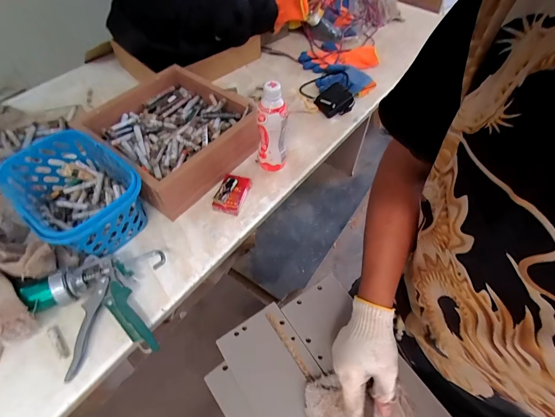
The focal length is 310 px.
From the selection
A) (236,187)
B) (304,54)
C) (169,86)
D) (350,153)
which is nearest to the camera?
(236,187)

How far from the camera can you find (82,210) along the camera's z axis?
57.6cm

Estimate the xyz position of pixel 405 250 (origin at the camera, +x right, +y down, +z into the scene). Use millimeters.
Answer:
(183, 60, 436)

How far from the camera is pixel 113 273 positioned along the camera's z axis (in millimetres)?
525

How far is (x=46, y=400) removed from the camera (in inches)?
17.54

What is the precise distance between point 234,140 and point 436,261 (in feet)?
1.438

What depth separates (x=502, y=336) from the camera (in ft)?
0.960

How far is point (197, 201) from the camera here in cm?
64.2

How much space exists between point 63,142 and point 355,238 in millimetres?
1360

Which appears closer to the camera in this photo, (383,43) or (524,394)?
(524,394)

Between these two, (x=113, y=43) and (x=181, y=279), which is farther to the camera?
(x=113, y=43)

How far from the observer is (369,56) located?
98.5 cm

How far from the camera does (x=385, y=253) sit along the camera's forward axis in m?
0.444

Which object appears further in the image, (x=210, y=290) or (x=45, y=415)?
(x=210, y=290)

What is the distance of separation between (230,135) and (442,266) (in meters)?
0.455

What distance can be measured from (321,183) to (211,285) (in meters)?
1.010

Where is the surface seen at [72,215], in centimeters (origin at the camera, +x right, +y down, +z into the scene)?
(-38.2, 1.3, 56.9)

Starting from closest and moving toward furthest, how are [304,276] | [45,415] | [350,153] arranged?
[45,415] → [304,276] → [350,153]

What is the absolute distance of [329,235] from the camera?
149.8cm

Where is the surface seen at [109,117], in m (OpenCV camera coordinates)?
(-0.385, -0.208, 0.700)

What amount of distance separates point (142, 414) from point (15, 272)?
0.339 meters

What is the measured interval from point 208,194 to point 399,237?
15.76 inches

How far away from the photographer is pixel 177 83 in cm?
75.1
